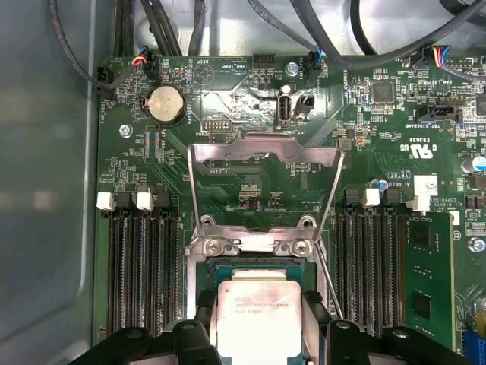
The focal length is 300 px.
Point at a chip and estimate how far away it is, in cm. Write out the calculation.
Position in the image: (383, 89)
Edges: (373, 92), (392, 92)
Size in the image = 392 - 373 = 19 px
True size ≈ 1.1 cm
Distance from the camera = focal length · true size / size in the image = 300 · 1.1 / 19 = 17.4 cm
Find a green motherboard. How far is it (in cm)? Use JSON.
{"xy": [405, 122], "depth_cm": 16.8}
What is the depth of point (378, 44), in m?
0.185
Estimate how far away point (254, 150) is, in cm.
16.7
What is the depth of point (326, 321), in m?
0.117
